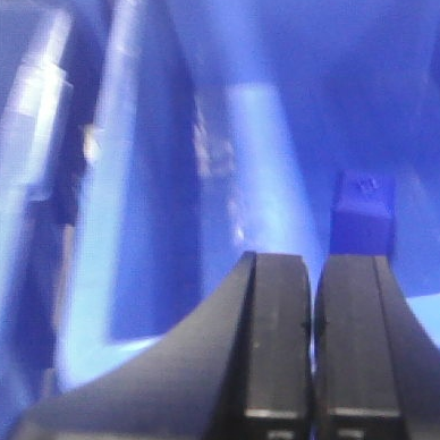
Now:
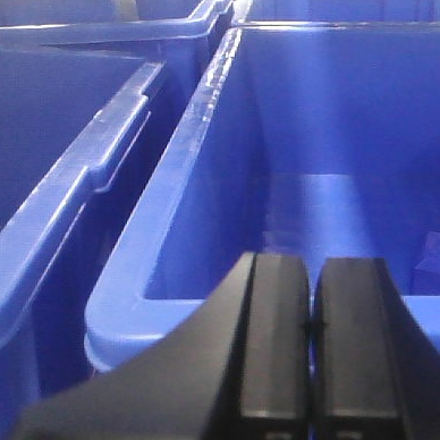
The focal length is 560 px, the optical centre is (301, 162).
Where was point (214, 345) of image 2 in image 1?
on the gripper
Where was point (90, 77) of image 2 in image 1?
out of view
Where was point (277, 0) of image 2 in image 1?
out of view
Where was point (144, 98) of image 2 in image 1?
[61, 72]
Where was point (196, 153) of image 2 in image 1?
[127, 156]
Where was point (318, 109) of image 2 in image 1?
[236, 24]
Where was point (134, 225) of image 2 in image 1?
[84, 260]
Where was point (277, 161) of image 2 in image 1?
[200, 78]
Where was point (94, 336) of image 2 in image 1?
[73, 389]
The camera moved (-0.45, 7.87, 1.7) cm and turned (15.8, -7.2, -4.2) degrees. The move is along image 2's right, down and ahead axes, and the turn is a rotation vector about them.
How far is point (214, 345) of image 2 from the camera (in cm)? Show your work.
In image 1: it moves with the camera, so can't triangulate
Depth by eye ≈ 8.1 cm
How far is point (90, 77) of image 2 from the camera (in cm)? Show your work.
In image 1: out of view, so can't triangulate
Depth by eye ≈ 48.1 cm
